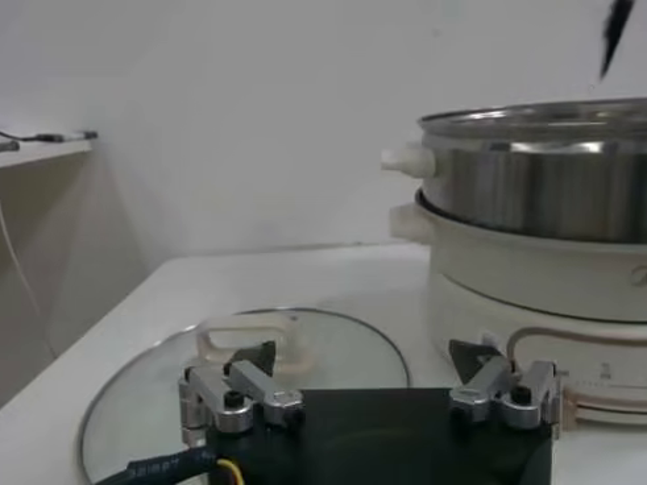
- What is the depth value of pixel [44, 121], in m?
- Close to 0.732 m.
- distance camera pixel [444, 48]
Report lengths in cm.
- It's about 63.6 cm away.
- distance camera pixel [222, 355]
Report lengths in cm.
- I'd estimate 39.4 cm.
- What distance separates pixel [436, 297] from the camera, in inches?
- It's about 15.8 in away.
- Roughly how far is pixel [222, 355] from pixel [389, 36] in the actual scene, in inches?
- The distance is about 20.2 in.
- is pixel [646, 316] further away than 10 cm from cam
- Yes
